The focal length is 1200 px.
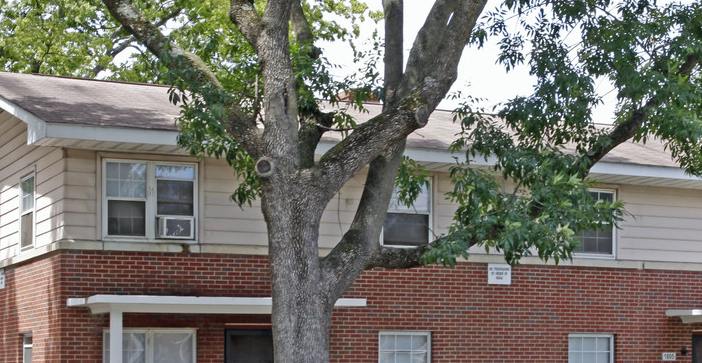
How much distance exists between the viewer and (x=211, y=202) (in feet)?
58.4

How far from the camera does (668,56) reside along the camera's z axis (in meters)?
14.9

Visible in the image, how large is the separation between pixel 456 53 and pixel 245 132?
262 cm

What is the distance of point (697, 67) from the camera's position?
16235 millimetres

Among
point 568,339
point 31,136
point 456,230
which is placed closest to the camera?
point 456,230

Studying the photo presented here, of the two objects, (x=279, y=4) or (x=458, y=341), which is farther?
(x=458, y=341)

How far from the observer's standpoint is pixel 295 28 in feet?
48.6

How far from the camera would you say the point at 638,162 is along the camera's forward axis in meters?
19.8

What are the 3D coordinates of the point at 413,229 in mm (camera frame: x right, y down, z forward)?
(994, 764, 19078)

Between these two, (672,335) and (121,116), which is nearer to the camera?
(121,116)

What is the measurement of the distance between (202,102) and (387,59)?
236cm

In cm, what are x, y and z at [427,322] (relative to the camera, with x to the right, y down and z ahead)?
(121, 223, 1892)

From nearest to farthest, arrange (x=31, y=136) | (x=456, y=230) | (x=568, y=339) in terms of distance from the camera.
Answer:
(x=456, y=230), (x=31, y=136), (x=568, y=339)

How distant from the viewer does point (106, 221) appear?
17215 millimetres

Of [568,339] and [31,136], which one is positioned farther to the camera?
[568,339]

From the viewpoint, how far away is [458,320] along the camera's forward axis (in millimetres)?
19112

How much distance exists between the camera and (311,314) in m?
13.1

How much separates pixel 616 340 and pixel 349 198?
538 cm

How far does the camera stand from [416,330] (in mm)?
18917

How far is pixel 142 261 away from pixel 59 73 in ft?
44.6

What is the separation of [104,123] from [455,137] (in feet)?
19.9

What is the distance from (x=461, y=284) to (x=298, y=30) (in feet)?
19.9

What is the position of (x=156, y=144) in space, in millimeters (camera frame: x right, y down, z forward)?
(-2696, -509, 16783)
